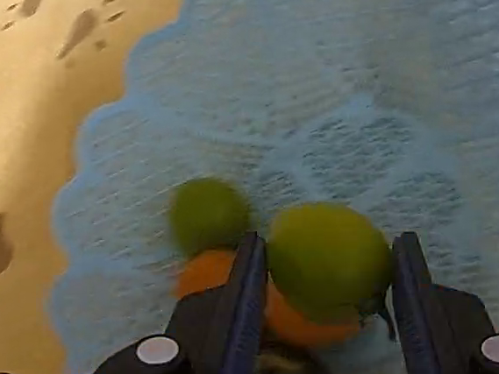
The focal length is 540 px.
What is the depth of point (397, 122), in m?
0.212
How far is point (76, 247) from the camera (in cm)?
20.4
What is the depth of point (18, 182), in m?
0.294
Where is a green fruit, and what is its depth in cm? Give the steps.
Location: (328, 265)
Edge pixels: (324, 202), (334, 323)
Size in pixels = √((334 − 324)² + (323 − 202)²) = 121 px
Physical size ≈ 2.7 cm
Distance from the camera = focal length × physical size / size in pixels = 540 × 2.7 / 121 = 12.0 cm
